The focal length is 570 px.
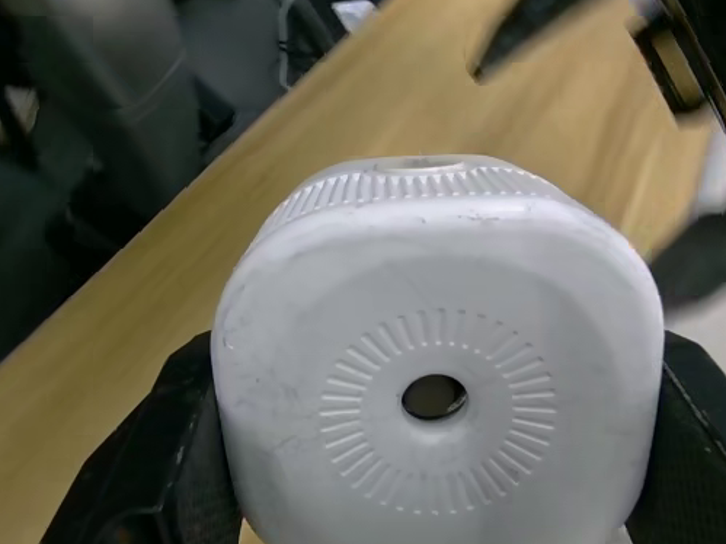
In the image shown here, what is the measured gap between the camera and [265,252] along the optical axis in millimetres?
68

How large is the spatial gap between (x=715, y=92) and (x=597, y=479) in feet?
0.446

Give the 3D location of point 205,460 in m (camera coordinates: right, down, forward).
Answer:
(-0.019, 0.023, 0.069)

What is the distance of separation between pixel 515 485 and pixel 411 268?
0.034 meters

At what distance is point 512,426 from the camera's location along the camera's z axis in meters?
0.073

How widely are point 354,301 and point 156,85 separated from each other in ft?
1.421

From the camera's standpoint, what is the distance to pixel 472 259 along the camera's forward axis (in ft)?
0.217

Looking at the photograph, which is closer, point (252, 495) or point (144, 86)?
point (252, 495)

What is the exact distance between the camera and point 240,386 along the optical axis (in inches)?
2.78

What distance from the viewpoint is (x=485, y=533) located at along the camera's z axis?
0.078 metres

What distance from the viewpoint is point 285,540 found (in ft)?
0.256

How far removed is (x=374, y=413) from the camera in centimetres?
7.3

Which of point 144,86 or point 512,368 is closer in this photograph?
point 512,368

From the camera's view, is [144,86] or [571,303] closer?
[571,303]

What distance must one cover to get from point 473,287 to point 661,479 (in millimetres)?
36

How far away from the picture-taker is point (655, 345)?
68 mm

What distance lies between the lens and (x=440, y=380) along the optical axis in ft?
0.245

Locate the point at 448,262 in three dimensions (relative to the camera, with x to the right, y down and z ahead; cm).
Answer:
(1.0, -0.1, 6.6)

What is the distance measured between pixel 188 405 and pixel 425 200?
0.038m

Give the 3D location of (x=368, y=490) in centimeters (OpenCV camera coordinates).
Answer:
(0.1, 3.0, 7.6)
